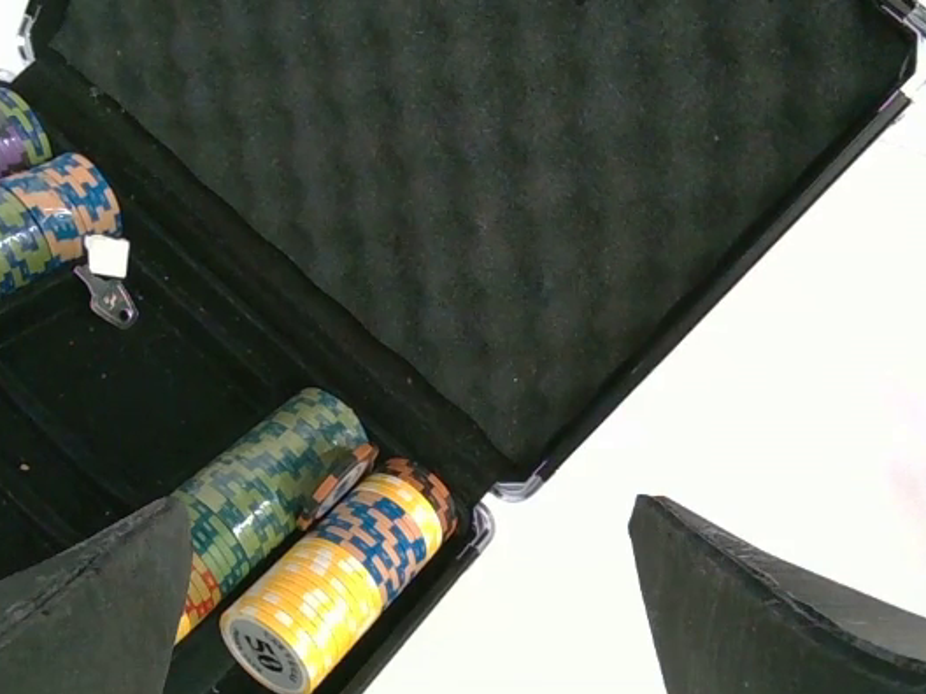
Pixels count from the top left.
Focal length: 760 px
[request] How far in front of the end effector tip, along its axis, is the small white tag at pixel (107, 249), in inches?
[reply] about 6.6 in
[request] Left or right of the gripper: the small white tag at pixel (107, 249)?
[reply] left
